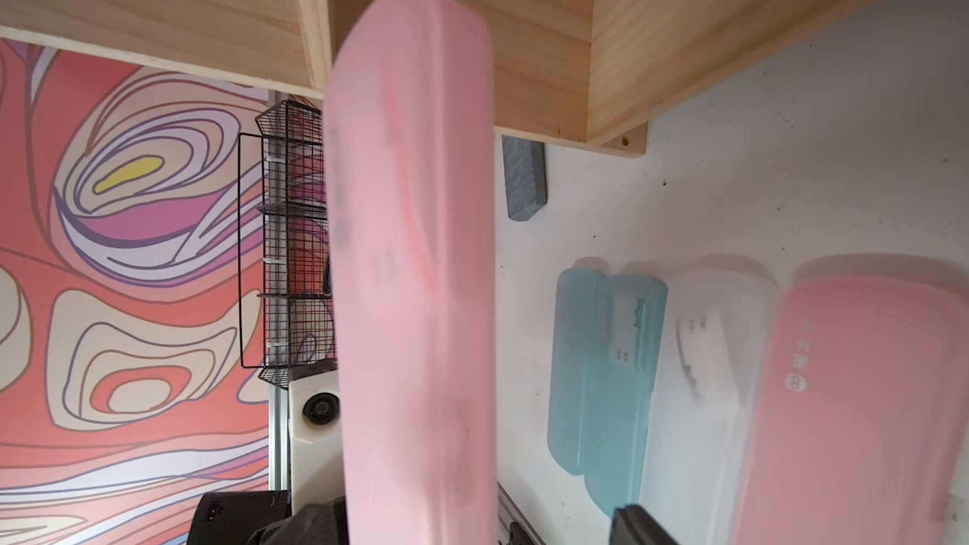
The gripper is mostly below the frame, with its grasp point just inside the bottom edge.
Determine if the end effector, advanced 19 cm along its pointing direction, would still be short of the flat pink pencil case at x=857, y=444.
No
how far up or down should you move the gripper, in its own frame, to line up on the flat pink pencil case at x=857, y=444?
Move the gripper 50 mm down.
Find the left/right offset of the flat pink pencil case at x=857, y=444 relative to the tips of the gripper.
Best guess: 193 mm right.
